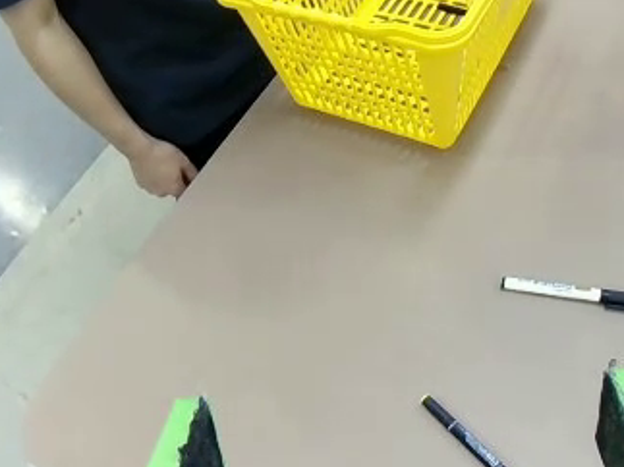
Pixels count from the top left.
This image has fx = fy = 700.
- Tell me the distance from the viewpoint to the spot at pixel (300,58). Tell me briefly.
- The depth is 25.8 inches.
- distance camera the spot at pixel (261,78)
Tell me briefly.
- 39.6 inches from the camera.
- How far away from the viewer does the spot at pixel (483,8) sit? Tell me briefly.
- Depth: 21.2 inches.
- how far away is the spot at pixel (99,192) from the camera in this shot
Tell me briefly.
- It's 79.2 inches away.
